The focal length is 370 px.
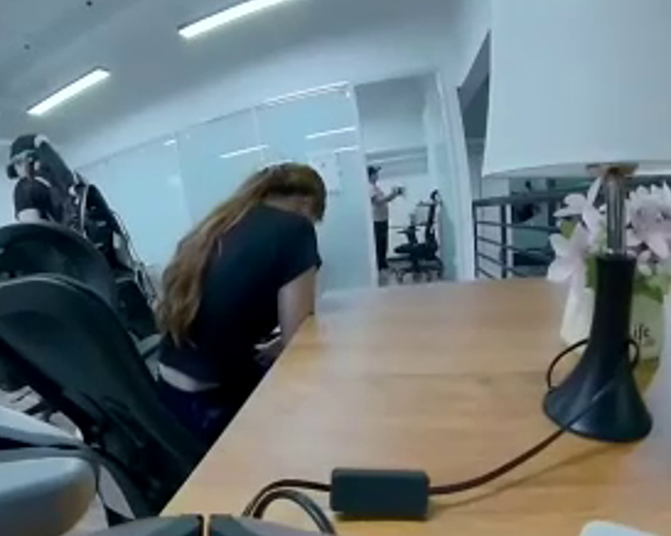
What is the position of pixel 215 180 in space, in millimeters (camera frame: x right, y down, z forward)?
(-1340, -1049, 4178)

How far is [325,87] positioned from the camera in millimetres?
3930

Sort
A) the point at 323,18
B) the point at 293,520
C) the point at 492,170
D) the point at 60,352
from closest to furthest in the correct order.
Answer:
the point at 293,520
the point at 492,170
the point at 60,352
the point at 323,18

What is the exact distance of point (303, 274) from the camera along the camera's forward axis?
28.77 inches

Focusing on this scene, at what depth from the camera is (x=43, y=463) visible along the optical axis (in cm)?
7.5

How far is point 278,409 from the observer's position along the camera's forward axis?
355 millimetres

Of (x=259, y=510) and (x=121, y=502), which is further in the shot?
(x=121, y=502)

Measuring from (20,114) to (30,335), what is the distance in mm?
5378

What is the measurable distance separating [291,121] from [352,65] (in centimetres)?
87.1

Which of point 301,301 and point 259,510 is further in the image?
point 301,301

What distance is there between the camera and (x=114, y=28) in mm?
3399

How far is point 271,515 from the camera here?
20.7 cm

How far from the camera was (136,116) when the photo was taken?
163.74 inches

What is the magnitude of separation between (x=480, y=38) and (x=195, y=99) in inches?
117.73

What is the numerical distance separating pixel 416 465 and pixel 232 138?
14.272ft

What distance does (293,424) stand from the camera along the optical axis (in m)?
0.326

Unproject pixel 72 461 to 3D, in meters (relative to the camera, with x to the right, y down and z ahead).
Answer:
(-0.077, 0.058, 0.082)

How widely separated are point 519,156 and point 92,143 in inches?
213.19

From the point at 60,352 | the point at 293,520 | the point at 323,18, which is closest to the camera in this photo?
the point at 293,520

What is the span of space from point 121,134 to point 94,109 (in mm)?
570

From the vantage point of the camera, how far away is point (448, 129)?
4012mm

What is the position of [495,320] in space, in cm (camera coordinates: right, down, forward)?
(24.9, 7.5, 59.0)

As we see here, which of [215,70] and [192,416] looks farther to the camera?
[215,70]
